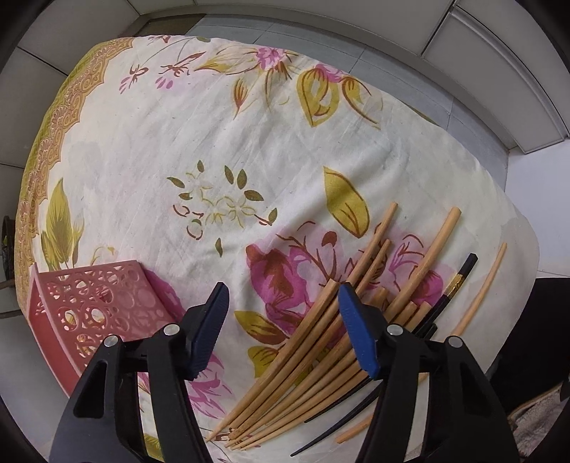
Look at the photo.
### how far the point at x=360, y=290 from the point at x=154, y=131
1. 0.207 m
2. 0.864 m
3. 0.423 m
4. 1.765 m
1

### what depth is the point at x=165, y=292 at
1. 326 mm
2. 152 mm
2

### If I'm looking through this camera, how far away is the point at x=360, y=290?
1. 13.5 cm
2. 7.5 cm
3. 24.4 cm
1

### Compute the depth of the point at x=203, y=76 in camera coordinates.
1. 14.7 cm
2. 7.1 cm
1

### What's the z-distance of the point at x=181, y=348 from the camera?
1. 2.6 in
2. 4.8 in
1

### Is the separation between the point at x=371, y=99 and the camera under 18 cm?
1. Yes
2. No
1

